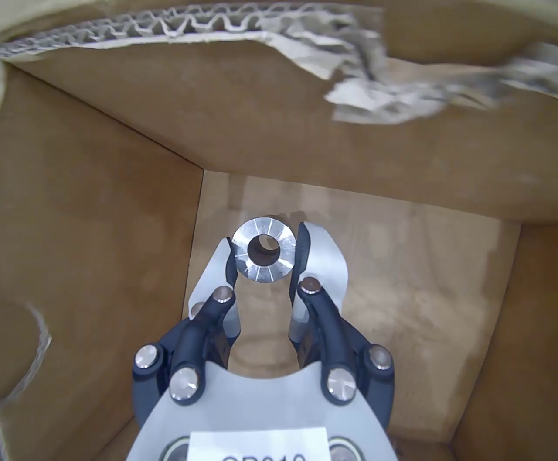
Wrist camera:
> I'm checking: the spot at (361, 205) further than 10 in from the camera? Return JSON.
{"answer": false}
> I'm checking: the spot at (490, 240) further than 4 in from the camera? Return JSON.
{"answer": true}
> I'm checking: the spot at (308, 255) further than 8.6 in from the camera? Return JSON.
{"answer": false}
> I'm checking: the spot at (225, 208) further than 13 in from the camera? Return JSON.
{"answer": false}
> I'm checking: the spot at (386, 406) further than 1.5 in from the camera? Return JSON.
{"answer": true}
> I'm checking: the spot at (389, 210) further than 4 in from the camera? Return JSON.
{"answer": true}
